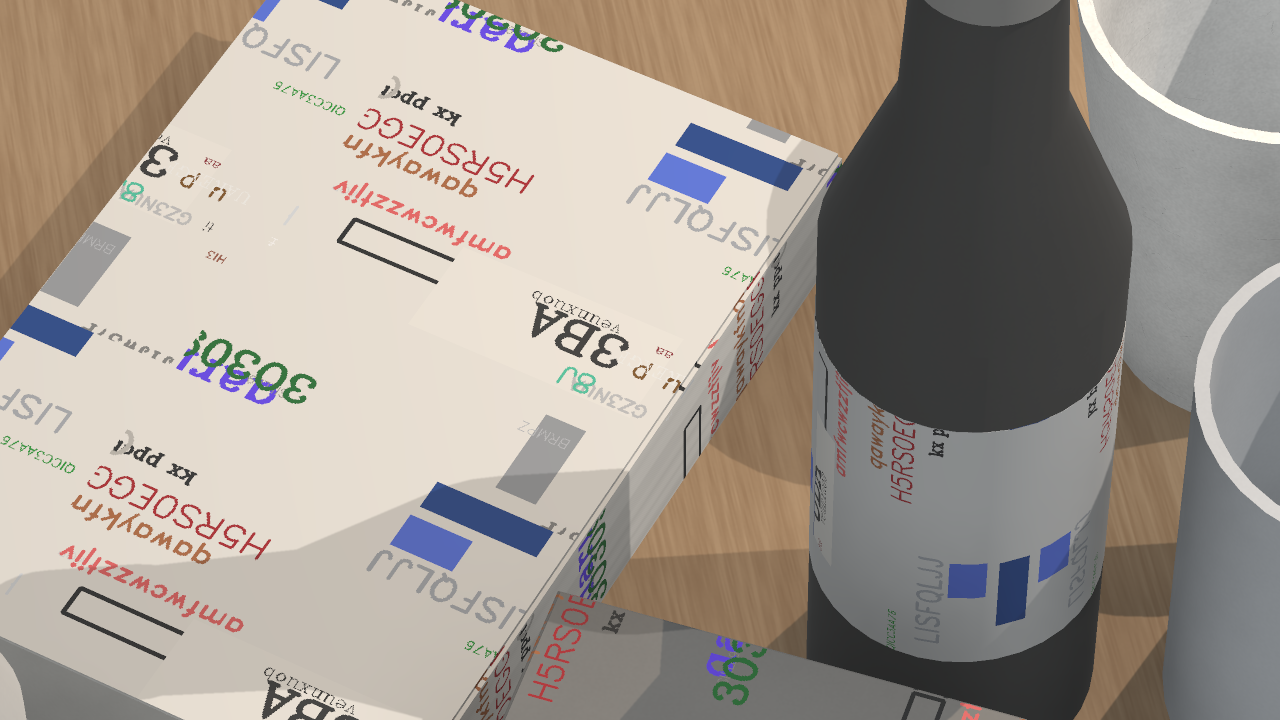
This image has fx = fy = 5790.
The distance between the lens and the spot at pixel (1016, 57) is 104.0 centimetres.
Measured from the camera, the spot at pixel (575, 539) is 118.9 centimetres away.
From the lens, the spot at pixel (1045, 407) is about 109.9 centimetres away.
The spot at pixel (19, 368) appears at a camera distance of 121.8 centimetres.
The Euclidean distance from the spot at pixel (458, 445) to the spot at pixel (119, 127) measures 14.3 centimetres.
